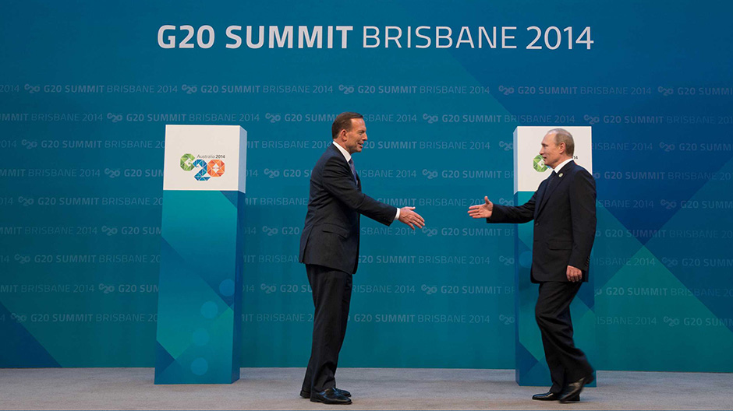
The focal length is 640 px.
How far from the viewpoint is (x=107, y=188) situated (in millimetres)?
5195

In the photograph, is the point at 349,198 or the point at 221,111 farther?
the point at 221,111

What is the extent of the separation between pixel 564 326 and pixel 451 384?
0.99 m

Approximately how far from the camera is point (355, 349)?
509 centimetres

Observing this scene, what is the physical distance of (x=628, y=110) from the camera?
17.1ft

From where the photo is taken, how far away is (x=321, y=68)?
17.5 ft

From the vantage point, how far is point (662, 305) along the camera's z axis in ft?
16.6

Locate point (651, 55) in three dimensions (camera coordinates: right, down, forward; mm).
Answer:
(2336, -1230, 5258)

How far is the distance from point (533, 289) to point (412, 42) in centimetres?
235

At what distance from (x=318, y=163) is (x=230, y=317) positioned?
1.26 metres

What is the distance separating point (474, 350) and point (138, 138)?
10.5ft

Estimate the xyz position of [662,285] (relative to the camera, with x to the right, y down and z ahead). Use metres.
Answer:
(2.34, 0.63, 5.06)

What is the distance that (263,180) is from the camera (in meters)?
5.22

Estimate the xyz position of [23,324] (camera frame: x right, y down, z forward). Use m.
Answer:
(-2.73, 0.95, 5.09)

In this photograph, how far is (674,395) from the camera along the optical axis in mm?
3791

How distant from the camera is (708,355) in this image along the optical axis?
5.00 metres

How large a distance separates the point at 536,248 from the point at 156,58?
11.4ft

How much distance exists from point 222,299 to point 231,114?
1.78 m

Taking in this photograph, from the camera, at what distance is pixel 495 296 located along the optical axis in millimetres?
5102

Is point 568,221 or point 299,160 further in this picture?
point 299,160
